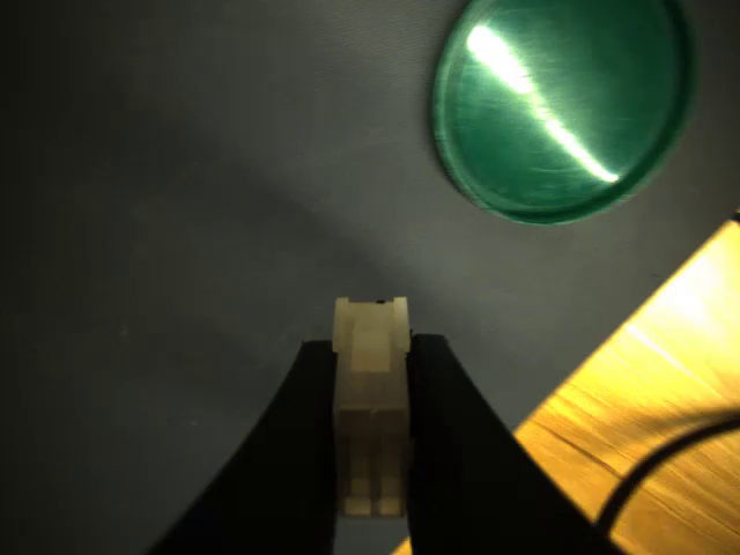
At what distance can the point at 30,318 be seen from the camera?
214mm

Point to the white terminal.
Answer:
(370, 399)

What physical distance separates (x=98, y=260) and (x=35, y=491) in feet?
0.297

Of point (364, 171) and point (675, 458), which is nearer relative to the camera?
point (364, 171)

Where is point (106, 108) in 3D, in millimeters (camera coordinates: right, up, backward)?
(-71, 45, -190)

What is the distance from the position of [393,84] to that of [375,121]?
0.011 metres

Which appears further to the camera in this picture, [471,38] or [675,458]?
[675,458]

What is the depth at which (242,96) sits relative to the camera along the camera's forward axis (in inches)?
7.46

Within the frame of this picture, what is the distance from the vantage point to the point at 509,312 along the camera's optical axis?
219mm

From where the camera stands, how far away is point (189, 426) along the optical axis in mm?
234

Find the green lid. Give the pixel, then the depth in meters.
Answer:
[563,104], 0.196 meters

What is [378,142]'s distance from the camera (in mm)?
195

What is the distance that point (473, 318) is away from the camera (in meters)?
0.219

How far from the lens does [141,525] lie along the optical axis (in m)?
0.249

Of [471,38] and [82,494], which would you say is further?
[82,494]

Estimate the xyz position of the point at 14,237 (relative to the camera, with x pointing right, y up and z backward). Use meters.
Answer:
(-0.102, 0.011, -0.203)

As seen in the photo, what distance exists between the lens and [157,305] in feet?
0.706

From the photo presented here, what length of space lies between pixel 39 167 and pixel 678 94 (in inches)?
7.00

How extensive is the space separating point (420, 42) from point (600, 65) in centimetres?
5.0
